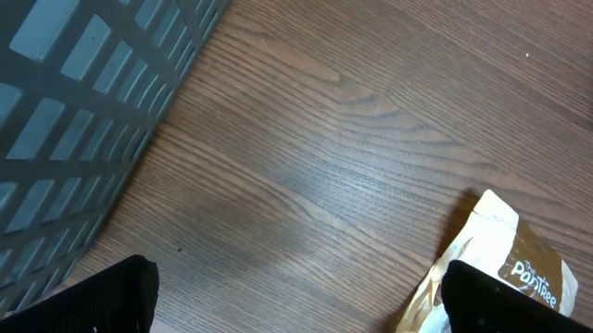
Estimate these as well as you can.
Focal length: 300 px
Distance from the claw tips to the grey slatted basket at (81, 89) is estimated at 123 millimetres.
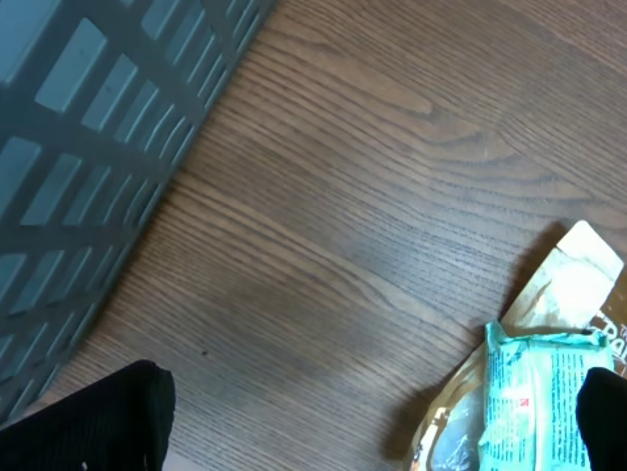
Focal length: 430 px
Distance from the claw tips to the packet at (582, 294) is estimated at 216 millimetres.
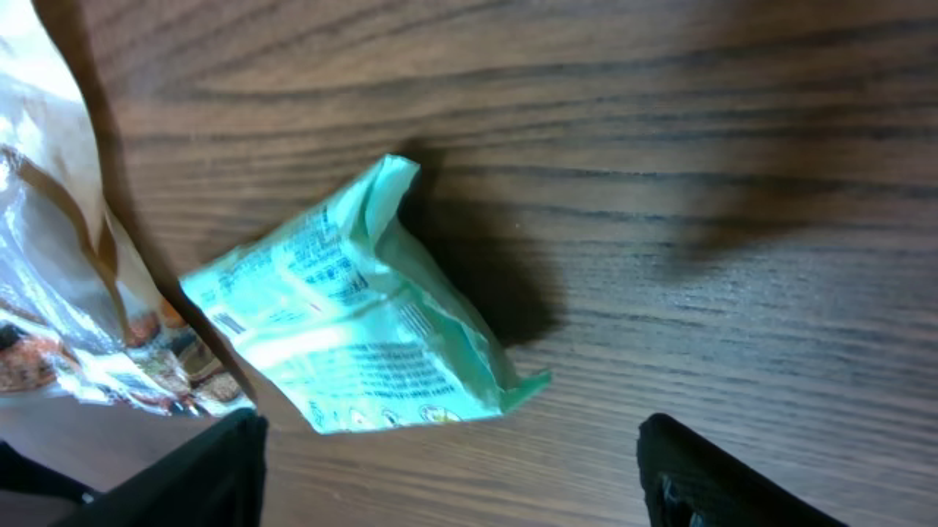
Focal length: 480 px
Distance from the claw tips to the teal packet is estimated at 50 millimetres.
